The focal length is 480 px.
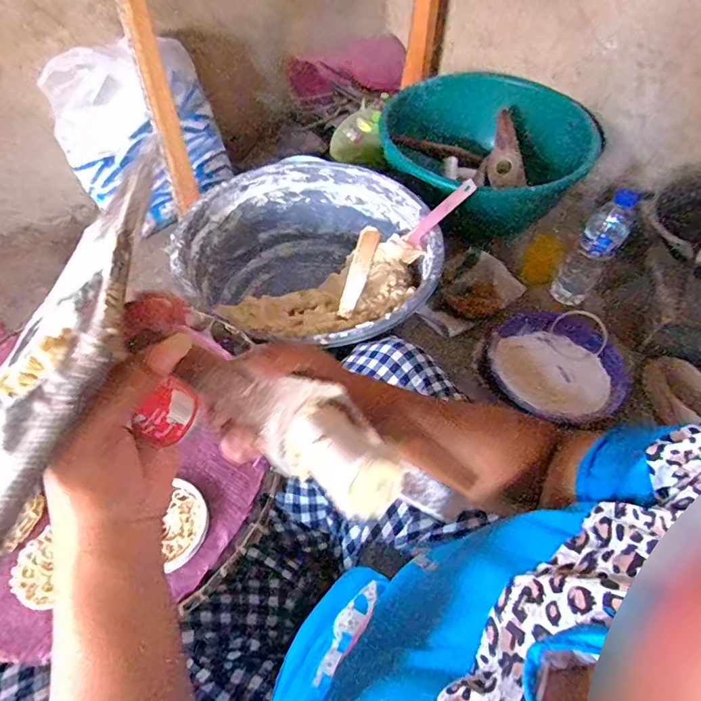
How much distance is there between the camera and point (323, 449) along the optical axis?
25.1 cm

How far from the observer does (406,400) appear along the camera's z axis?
1.208ft

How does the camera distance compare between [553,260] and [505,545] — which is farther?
[553,260]

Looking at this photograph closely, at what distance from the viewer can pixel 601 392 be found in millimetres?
769

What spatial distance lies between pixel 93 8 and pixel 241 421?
0.902 metres

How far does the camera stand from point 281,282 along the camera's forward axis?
959 mm

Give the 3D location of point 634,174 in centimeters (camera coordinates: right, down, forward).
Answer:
(61.6, -38.2, 103.8)

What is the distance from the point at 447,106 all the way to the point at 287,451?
1.049m

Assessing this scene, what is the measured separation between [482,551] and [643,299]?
2.141ft

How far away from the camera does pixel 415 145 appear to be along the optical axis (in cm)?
109.2

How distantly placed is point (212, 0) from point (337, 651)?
44.31 inches

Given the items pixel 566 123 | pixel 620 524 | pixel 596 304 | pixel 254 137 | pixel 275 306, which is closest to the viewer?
pixel 620 524

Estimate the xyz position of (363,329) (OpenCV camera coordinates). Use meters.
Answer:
(0.018, -0.027, 0.636)

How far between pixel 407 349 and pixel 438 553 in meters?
0.262

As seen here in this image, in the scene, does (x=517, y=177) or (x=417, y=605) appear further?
(x=517, y=177)

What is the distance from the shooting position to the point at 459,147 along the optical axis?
1090 mm

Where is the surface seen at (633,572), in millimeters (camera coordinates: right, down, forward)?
(141, 110, 238)

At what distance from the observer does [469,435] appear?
15.02 inches

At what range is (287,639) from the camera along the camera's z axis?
0.484 meters

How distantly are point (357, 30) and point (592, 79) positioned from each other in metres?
0.598

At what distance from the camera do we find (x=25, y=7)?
758 mm

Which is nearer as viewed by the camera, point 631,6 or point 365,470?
point 365,470

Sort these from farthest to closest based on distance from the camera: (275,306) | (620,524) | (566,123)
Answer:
(566,123) > (275,306) > (620,524)
